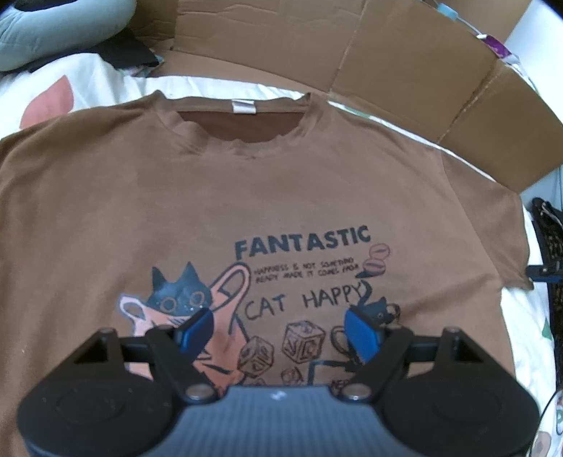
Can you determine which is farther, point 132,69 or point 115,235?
point 132,69

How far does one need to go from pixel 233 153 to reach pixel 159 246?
11.3cm

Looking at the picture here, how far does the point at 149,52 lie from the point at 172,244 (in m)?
0.353

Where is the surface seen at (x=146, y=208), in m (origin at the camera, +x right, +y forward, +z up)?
(-0.105, 0.192, 0.017)

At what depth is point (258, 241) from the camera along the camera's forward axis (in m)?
0.204

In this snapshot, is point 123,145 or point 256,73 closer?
point 123,145

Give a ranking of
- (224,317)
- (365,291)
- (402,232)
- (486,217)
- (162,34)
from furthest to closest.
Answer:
(162,34) > (486,217) > (402,232) > (365,291) > (224,317)

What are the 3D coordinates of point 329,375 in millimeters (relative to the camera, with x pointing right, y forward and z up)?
(31, 155, -95)

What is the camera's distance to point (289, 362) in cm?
15.9

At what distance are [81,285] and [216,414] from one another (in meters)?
0.154

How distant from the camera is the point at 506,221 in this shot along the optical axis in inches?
11.46

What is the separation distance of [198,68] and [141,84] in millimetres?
136

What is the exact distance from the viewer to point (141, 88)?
265 millimetres

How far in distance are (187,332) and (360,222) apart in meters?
0.180

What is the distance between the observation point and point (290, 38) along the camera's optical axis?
1.139 ft

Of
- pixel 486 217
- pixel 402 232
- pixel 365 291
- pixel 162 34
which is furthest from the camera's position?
pixel 162 34

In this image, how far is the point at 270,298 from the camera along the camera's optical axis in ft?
0.600

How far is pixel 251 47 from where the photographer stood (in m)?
0.374

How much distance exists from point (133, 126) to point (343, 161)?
8.72 inches

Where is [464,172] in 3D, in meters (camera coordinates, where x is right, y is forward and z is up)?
(0.260, 0.315, 0.085)

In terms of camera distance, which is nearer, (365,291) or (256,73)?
(365,291)

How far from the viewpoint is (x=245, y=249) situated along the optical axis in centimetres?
19.8

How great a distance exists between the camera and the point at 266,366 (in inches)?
6.08
